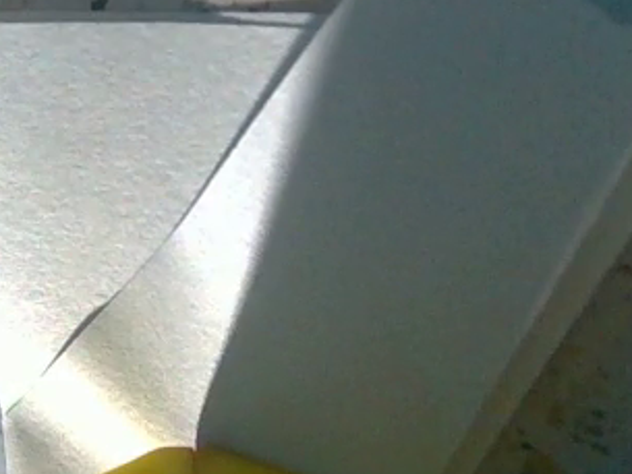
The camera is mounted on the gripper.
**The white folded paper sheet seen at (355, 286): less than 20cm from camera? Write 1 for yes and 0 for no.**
1

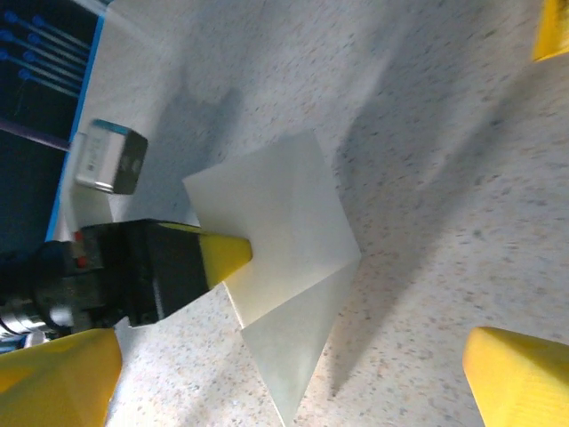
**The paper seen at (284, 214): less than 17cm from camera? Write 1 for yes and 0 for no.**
0

